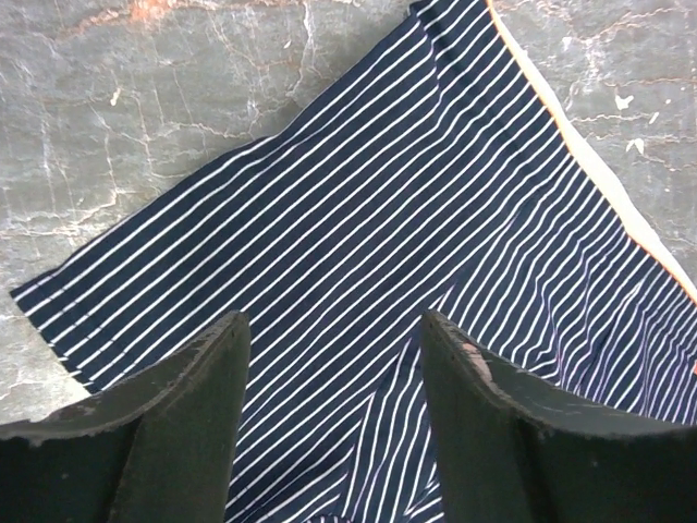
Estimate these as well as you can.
- what is distance of the spot at (380, 223) to the camera
Tell me briefly.
- Roughly 8.3 inches from the viewpoint.
- Which of the two, the spot at (438, 29) or the spot at (107, 371), is further from the camera? Answer in a sentence.
- The spot at (438, 29) is the farther one.
- Please verify whether the lens is less than 4.1 inches from the spot at (237, 457).
- No.
- Camera-to-spot at (571, 437) range? Tell me briefly.
- Around 2.0 inches.
- Of the spot at (494, 461) and the spot at (402, 47), which one is farther from the camera? Answer in a sentence.
- The spot at (402, 47) is deeper.
- What is the direct line distance between the spot at (494, 461) and the spot at (438, 29)? Tell me briefly.
- Estimated: 7.6 inches.
- I want to know how far the spot at (107, 371) is from the spot at (571, 437). Tell me briefly.
- ~7.0 inches
